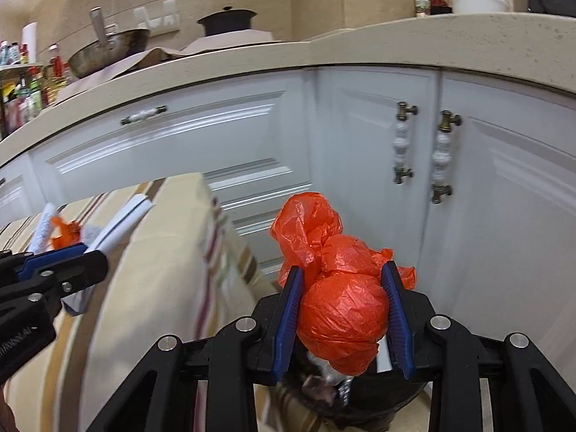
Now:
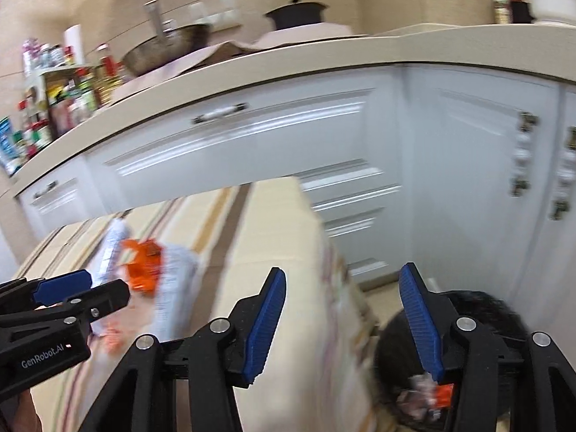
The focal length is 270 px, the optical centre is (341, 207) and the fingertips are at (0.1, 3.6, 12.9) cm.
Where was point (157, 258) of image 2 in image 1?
[76, 235]
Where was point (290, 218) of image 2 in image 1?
[186, 204]
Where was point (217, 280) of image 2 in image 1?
[121, 254]
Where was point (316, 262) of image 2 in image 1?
[201, 240]
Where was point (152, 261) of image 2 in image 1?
[72, 237]
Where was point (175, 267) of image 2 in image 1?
[88, 242]
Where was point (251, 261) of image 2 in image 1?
[148, 238]
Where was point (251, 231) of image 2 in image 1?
[153, 215]
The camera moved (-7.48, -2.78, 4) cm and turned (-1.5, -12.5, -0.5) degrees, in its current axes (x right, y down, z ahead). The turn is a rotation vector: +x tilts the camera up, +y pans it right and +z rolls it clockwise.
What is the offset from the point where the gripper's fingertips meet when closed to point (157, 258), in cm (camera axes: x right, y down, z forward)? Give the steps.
Match in image 1: (76, 235)
Lens distortion: noticeable, but triangulation still works here
Corrected for the turn = (76, 235) rotated by (1.5, 12.5, 0.5) degrees = (173, 222)
Parallax in y = 222 - 258 = -36 px
Pixels from centre = 222 - 207 = 15 px
Depth = (focal length * move down - pixels from centre * move ahead) / parallax = (270 * (-2.78) - 15 * 4) / (-36) = (-750.6 - 60) / (-36) = -810.6 / (-36) = 22.5 cm
Right of the camera ≈ -18.9 cm
Down from the camera ≈ 5.2 cm
From the fingertips = (right, down, depth) - fingertips = (-18.9, 5.2, 22.5) - (0.1, 3.6, 12.9) = (-19.0, 1.6, 9.6) cm
Is that point where the fingertips would close? no
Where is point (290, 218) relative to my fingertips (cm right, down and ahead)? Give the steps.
Match in image 1: (186, 204)
Lens distortion: too large to triangulate
Depth ≈ 32.3 cm
Right of the camera ≈ -6.3 cm
Down from the camera ≈ 1.4 cm
From the fingertips = (right, down, depth) - fingertips = (-6.3, 1.4, 32.3) - (0.1, 3.6, 12.9) = (-6.4, -2.2, 19.4) cm
Is that point where the fingertips would close? no
